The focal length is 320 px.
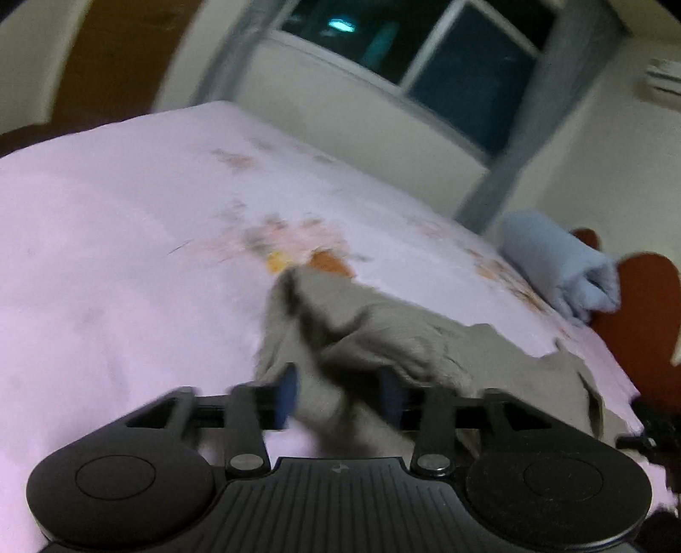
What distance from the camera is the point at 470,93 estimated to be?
4.927 feet

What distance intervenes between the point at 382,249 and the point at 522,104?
1.854m

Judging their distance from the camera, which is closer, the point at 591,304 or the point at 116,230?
the point at 116,230

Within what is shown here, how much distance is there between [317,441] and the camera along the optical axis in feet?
0.488

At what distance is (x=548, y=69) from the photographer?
1245 millimetres

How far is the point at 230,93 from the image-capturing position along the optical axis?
49.31 inches

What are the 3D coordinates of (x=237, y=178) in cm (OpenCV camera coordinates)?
(-15.1, -17.3, 43.0)

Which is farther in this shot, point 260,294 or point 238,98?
point 238,98

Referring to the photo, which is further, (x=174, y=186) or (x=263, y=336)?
(x=174, y=186)

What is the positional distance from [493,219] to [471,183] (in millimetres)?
264

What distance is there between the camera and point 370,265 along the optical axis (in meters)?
0.412

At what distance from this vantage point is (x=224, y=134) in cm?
61.0

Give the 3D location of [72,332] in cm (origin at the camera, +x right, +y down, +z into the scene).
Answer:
(-13.9, 1.9, 12.1)

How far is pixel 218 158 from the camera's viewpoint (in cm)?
45.9

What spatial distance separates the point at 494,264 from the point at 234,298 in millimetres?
916

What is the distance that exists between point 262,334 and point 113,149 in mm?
335

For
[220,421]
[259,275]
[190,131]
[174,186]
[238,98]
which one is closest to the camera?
[220,421]

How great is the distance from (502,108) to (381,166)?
36.53 inches

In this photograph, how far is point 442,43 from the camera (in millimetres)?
1314

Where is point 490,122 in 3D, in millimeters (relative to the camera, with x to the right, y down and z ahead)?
(946, -1085, 1613)

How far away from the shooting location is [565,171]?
5.349ft

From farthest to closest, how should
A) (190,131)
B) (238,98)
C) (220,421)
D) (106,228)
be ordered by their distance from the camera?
(238,98) → (190,131) → (106,228) → (220,421)

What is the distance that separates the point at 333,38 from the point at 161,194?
1591 millimetres
